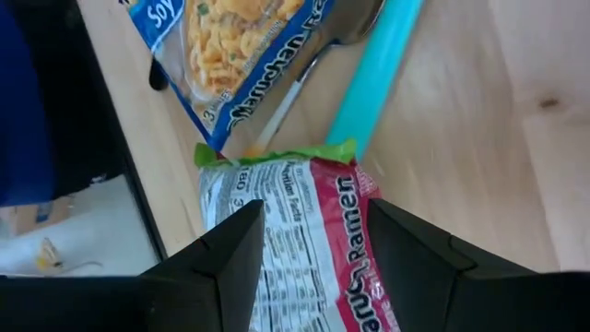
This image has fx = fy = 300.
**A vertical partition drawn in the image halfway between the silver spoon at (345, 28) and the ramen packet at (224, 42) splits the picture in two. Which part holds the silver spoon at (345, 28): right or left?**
right

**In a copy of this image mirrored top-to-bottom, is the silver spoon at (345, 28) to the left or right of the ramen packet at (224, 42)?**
right

